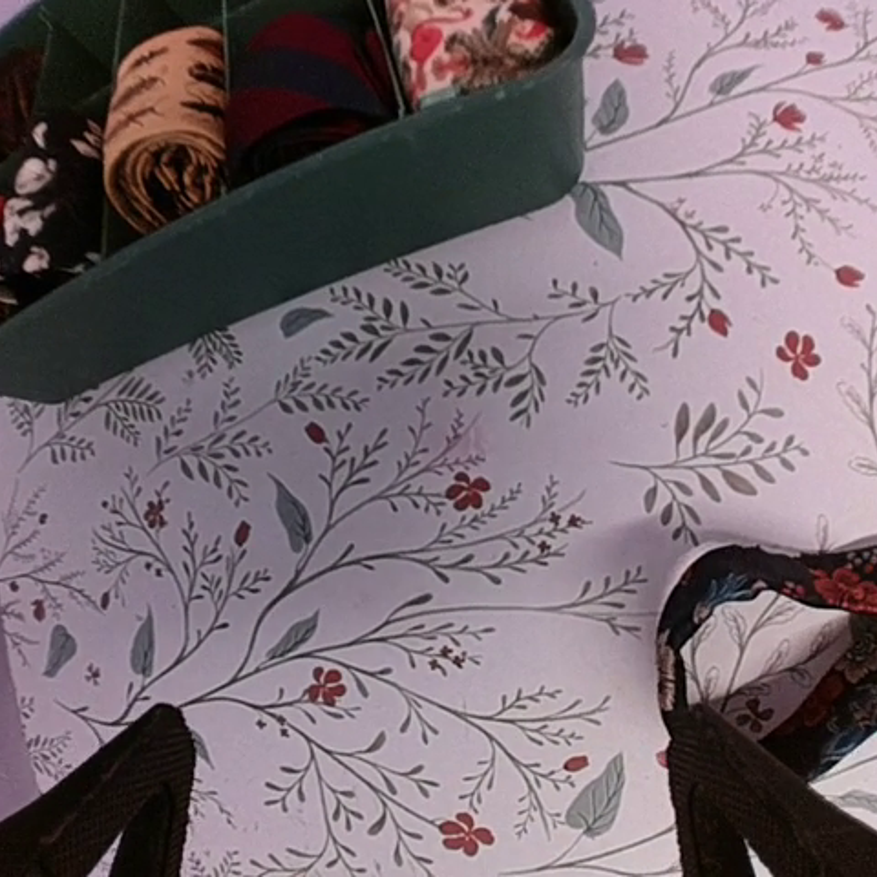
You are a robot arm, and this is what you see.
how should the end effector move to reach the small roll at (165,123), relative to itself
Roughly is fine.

9 cm to the left, 10 cm up, 15 cm forward

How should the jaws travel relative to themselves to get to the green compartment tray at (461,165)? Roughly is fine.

1 cm to the right, 8 cm up, 14 cm forward

